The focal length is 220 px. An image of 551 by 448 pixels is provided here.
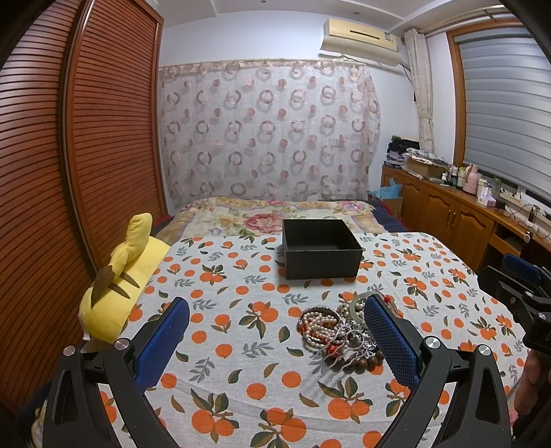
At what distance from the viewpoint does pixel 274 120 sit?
78.56 inches

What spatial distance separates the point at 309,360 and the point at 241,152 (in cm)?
211.5

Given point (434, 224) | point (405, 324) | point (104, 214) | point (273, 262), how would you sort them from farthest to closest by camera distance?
point (434, 224) > point (104, 214) > point (273, 262) > point (405, 324)

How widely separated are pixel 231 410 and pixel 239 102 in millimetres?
2258

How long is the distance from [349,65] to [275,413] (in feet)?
8.52

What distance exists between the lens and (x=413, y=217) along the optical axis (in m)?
1.70

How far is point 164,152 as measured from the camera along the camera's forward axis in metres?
2.01

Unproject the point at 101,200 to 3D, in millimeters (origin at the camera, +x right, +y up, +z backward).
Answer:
(-697, 107, -661)

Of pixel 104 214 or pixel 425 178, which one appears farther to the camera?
pixel 425 178

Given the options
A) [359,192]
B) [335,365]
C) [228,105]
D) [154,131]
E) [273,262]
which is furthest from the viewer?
[359,192]

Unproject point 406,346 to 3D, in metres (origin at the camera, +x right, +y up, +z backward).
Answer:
(0.050, -0.046, -0.062)

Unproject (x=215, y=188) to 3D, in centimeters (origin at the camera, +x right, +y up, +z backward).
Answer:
(-63.8, 38.1, -222.0)

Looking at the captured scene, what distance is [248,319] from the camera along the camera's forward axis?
0.27m

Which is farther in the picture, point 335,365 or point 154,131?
point 154,131

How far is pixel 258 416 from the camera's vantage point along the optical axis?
0.15 m

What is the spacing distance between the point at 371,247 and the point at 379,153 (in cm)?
219.2

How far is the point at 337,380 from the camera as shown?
186 millimetres

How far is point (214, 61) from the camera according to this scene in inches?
66.48

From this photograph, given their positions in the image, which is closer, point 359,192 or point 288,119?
point 288,119

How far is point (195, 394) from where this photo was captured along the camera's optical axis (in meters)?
0.17

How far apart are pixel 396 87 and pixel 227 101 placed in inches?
74.80

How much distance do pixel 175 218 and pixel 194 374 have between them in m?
1.18

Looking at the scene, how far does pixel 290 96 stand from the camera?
1.91 meters
